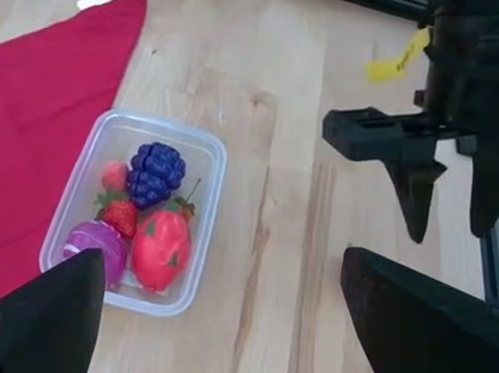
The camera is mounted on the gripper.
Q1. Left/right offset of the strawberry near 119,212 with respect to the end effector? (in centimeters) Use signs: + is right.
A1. -6.8

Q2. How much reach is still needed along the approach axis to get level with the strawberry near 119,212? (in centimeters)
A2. 26.1

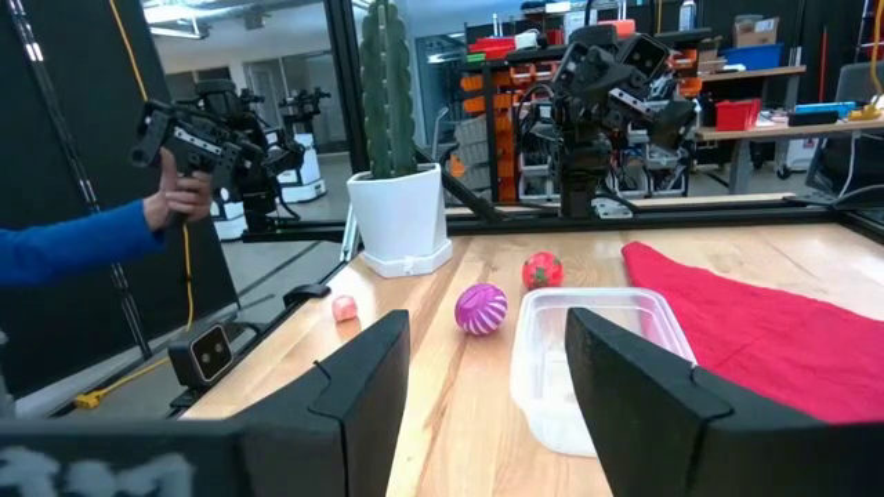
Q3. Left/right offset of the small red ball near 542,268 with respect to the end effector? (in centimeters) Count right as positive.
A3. 10.1

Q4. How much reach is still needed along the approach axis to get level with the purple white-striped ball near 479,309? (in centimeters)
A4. 29.8

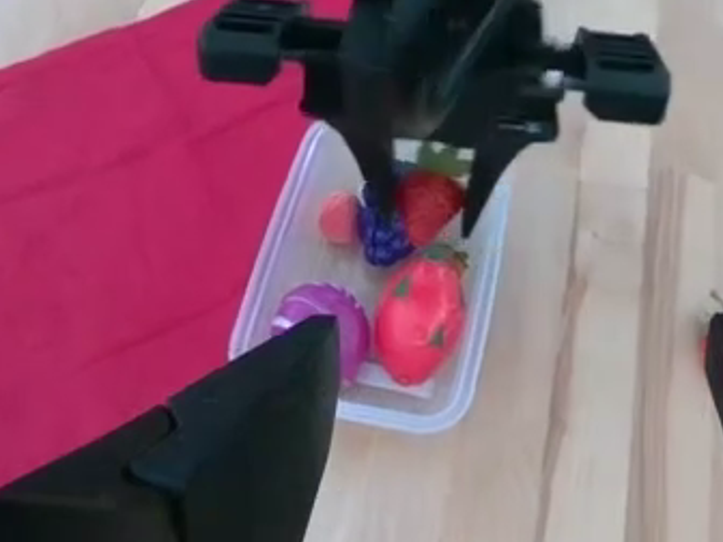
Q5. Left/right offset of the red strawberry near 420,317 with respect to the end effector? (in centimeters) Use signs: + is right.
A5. -3.4

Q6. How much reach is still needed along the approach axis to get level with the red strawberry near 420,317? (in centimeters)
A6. 22.7

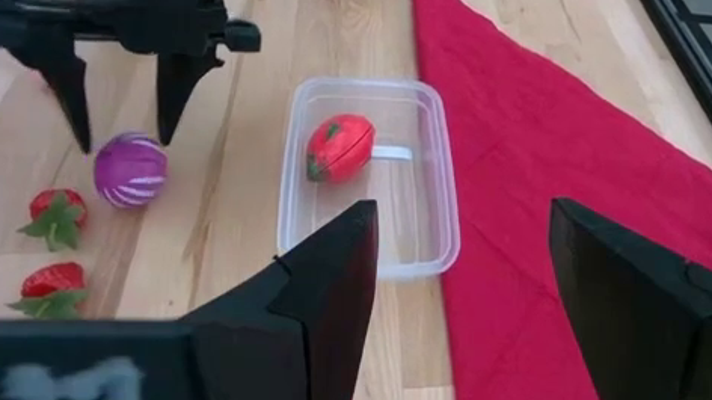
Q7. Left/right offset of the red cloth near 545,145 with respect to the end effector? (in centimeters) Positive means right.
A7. 11.1

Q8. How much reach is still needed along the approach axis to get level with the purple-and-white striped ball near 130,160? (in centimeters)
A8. 21.5

